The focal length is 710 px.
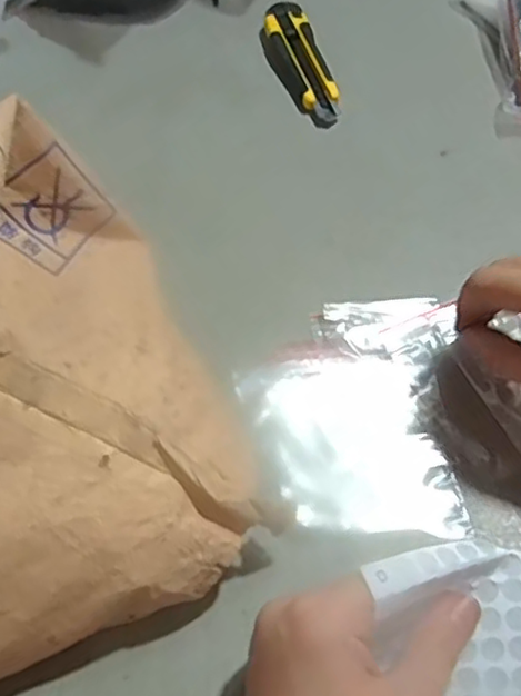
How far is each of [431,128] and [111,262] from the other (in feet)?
0.973

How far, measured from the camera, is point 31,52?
62.4 centimetres

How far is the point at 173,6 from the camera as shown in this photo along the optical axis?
66.4 cm

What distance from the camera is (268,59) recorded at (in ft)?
1.986

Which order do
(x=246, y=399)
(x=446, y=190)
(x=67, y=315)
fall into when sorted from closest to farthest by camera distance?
(x=67, y=315)
(x=246, y=399)
(x=446, y=190)

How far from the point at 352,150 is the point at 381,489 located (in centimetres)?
27.9

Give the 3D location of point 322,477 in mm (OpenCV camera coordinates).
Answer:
(34, 69, 379)

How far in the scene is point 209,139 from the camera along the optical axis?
0.561m

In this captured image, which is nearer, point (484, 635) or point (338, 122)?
point (484, 635)

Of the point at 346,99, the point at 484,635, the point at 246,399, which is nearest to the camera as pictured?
the point at 484,635

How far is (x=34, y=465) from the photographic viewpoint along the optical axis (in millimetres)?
312

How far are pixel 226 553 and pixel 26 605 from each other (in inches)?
3.42

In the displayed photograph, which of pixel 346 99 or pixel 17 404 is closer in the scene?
pixel 17 404

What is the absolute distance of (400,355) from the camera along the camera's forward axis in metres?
0.413

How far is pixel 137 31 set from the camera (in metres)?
0.640

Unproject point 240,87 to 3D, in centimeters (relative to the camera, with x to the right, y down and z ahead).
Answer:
(-1.6, -22.0, 59.5)

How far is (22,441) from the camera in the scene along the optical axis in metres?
0.315

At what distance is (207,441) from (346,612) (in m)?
0.107

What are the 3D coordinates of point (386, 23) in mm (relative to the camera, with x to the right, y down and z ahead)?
(114, -293, 627)

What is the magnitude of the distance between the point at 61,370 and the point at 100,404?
25 mm

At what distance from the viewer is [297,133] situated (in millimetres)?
553

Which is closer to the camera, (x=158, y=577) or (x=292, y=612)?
(x=292, y=612)

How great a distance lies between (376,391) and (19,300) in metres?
0.197
